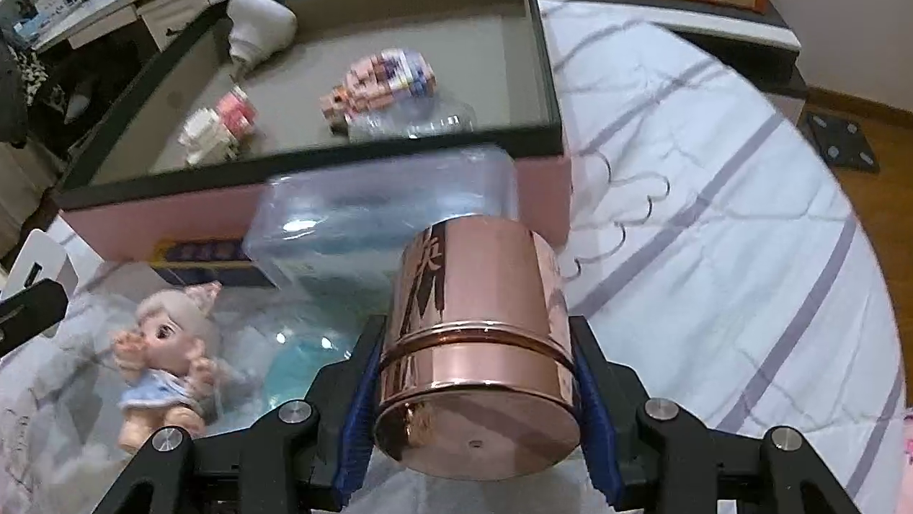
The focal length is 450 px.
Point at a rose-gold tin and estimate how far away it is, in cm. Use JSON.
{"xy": [476, 381], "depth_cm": 7.7}
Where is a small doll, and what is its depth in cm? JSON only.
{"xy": [164, 361], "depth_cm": 13.5}
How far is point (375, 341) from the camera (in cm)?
10.0
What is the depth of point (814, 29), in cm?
105.5
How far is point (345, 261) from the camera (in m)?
0.136
